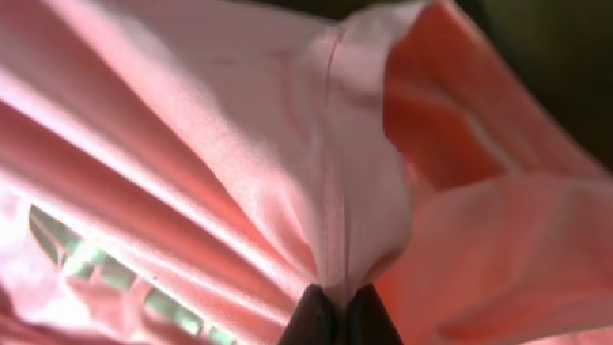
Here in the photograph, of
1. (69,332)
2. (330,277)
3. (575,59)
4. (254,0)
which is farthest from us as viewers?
(69,332)

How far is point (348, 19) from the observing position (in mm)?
166

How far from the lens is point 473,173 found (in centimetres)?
16.9

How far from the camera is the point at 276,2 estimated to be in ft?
0.61

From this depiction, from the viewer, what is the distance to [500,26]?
166mm

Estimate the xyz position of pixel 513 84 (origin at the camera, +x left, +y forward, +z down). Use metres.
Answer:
(-0.080, 0.164, -0.034)

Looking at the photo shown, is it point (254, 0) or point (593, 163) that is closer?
point (593, 163)

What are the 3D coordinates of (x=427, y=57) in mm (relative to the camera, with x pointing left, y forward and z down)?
(-48, 169, -45)

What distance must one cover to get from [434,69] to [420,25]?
0.02 metres

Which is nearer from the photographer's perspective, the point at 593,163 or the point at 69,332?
the point at 593,163

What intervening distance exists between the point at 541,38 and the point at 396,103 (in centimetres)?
6.2

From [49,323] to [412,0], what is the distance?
0.716 feet

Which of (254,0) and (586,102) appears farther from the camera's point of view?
(254,0)

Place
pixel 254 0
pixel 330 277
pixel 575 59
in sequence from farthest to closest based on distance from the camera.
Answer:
pixel 254 0, pixel 575 59, pixel 330 277

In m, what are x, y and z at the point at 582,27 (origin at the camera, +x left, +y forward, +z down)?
(-0.107, 0.159, -0.056)

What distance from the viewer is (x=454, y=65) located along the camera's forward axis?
0.17 m

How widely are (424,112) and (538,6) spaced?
61mm

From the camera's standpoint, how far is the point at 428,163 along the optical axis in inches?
6.81

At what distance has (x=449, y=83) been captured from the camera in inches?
6.68

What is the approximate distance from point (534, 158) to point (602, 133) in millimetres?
28

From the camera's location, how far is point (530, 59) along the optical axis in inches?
6.50

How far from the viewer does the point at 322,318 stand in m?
0.08
